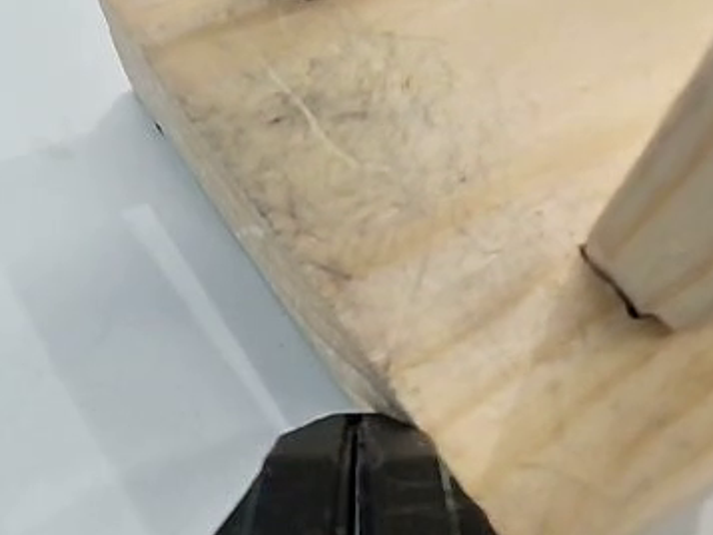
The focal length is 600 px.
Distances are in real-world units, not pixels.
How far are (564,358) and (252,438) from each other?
0.06 meters

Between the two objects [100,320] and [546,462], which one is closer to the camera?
[546,462]

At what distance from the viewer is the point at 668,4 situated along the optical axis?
0.14 metres

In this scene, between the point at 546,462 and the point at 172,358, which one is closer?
the point at 546,462

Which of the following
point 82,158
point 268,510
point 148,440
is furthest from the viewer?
point 82,158

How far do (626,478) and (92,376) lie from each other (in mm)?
106

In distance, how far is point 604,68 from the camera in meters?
0.12

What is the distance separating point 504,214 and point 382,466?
0.05 metres

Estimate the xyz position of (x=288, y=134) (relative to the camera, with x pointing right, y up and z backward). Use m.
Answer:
(-0.012, 0.024, -0.118)

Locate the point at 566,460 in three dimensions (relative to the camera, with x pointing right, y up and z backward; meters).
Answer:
(0.029, -0.027, -0.082)

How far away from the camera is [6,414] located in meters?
0.12

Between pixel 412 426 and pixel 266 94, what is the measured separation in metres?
0.07

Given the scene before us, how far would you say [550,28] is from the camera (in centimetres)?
13.2

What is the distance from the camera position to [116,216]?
15.4 centimetres

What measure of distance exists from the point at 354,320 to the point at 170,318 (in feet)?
0.20

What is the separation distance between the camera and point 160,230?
0.498ft

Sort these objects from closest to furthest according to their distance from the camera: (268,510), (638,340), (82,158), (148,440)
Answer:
1. (268,510)
2. (638,340)
3. (148,440)
4. (82,158)

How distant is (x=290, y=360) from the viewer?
13.0 centimetres

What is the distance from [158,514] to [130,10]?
0.11 meters

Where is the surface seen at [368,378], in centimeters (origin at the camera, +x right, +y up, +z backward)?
(0.2, -1.8, -9.6)

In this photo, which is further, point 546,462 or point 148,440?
point 148,440

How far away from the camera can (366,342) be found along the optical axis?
92mm

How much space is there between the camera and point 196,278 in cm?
14.3
